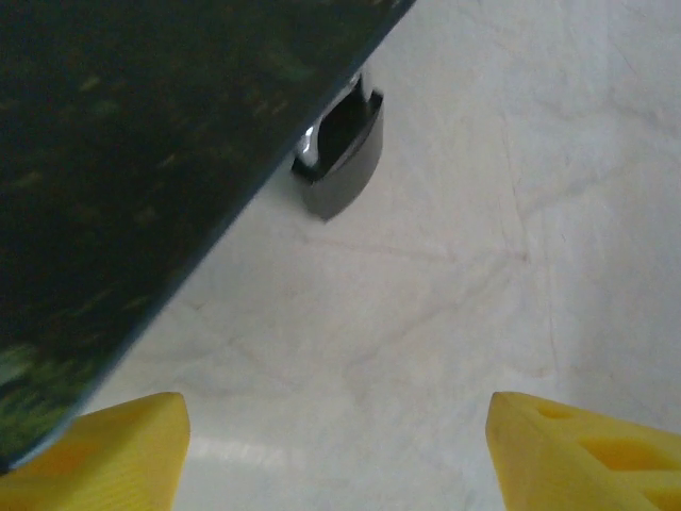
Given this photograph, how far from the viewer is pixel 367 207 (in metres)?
0.143

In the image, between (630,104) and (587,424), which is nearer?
(587,424)

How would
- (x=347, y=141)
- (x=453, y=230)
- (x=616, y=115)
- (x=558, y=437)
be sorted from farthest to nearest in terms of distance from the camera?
(x=616, y=115), (x=453, y=230), (x=347, y=141), (x=558, y=437)

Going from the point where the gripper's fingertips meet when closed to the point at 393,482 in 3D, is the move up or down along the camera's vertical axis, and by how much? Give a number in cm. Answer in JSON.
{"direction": "down", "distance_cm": 5.2}

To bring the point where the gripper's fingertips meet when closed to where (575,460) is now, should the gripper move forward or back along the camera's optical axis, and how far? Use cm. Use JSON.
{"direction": "back", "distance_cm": 3.1}

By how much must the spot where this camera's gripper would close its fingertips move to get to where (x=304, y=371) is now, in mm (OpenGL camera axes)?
(-11, -3, -48)

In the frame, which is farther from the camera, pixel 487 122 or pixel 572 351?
pixel 572 351

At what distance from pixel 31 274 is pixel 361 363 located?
0.118 meters

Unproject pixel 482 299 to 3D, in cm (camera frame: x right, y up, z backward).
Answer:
(5.9, -1.7, -16.7)

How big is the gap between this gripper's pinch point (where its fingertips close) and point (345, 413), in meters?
0.060

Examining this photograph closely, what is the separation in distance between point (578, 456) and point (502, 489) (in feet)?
0.099

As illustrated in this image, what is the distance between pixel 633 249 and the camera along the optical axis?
0.201 meters

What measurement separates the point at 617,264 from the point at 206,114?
212 mm

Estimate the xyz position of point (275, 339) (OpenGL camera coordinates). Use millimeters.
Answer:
(-19, -27, -135)

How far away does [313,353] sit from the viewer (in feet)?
0.464

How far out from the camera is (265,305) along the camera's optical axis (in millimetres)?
133

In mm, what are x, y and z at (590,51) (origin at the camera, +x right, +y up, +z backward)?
(108, 87, -175)

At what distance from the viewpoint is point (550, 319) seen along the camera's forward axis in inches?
7.25

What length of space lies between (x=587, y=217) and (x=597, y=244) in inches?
0.57

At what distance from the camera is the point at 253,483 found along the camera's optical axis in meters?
0.138

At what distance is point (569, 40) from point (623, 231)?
0.298ft

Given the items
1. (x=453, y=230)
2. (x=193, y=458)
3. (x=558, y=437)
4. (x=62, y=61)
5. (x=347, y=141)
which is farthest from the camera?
(x=453, y=230)

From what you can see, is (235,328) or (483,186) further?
(483,186)

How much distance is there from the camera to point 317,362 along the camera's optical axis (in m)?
0.142

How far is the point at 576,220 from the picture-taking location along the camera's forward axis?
18.3 centimetres

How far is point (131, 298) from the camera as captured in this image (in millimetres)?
49
